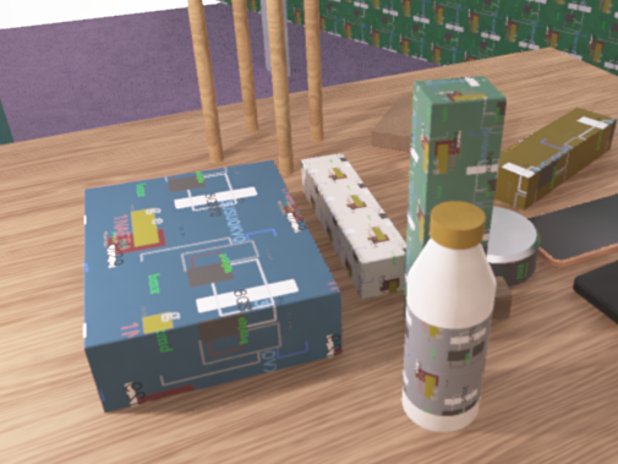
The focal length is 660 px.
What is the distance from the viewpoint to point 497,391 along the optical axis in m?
0.446

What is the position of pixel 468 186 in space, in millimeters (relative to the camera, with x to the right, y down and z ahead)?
(102, -29, 412)

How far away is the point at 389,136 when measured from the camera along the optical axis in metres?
0.750

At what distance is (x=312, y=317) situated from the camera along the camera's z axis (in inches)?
17.96

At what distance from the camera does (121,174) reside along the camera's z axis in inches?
28.85

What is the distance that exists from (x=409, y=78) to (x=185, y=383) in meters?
0.629

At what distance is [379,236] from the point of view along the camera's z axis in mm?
543

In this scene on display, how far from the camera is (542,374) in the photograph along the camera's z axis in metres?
0.456

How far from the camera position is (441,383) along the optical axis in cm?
39.6

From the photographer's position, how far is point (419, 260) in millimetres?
379

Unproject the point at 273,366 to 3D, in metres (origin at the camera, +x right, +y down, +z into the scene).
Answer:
(-0.025, 0.096, 0.471)

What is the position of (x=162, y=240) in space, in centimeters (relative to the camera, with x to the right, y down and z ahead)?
(-11.1, 0.7, 51.3)

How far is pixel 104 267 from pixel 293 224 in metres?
0.143

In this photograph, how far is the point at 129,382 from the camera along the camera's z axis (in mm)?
442
